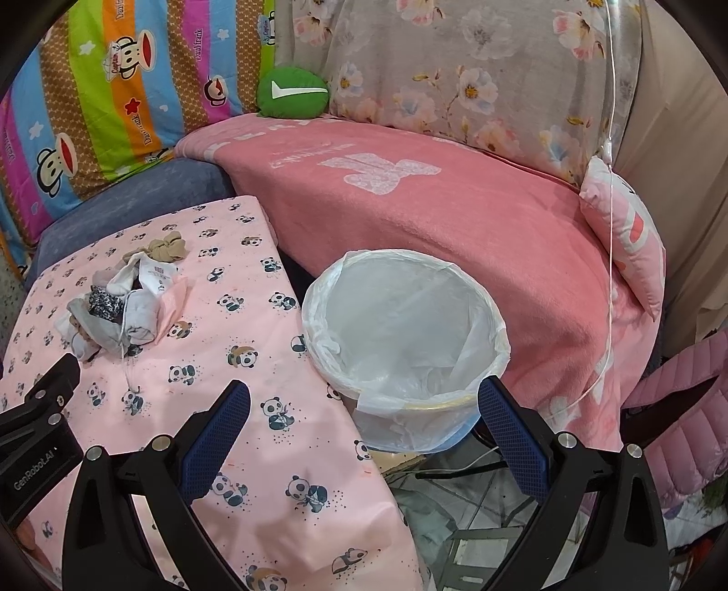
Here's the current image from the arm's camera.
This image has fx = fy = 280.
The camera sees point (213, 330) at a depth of 29.6 centimetres.
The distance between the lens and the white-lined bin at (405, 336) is 50.1 centimetres.
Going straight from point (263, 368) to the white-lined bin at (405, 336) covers 28.9 centimetres.
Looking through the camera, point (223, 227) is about 45.2 centimetres away.
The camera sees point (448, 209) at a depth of 47.9 centimetres.
